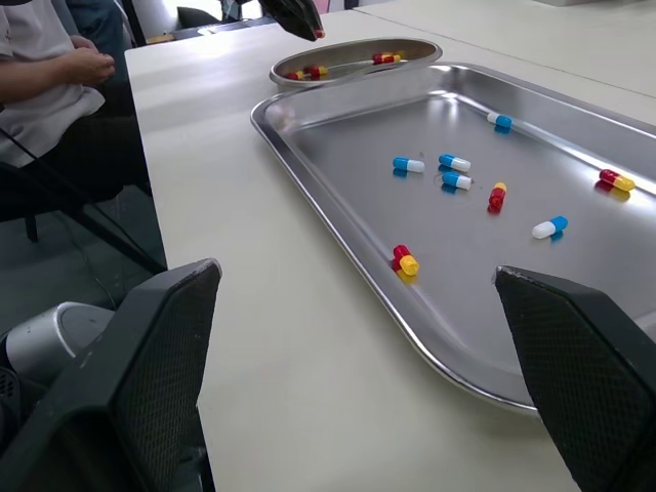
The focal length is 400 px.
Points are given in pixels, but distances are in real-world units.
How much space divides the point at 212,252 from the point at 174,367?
0.519 ft

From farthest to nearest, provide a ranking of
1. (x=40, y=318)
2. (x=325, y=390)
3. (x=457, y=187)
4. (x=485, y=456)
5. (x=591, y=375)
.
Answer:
(x=40, y=318)
(x=457, y=187)
(x=325, y=390)
(x=485, y=456)
(x=591, y=375)

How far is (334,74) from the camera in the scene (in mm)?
446

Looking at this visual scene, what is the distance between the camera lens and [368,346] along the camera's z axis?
16.6 cm

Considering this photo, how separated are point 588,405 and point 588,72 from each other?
428mm

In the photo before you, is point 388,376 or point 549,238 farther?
point 549,238

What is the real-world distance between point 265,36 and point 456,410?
0.642 meters

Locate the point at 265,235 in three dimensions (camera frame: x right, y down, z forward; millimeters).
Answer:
(-36, -8, 231)

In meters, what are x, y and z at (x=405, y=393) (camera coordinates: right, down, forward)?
(0.029, 0.054, 0.148)

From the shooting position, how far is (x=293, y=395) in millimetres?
152

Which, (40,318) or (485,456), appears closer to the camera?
(485,456)

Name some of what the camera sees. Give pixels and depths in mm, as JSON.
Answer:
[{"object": "seated person", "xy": [51, 72], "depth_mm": 846}]

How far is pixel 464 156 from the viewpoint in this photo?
0.910 feet

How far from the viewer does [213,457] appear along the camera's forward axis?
13.7cm

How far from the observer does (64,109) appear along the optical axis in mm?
885

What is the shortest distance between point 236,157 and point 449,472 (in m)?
0.260

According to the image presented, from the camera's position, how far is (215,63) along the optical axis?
0.527 metres

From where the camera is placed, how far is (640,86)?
34.4cm
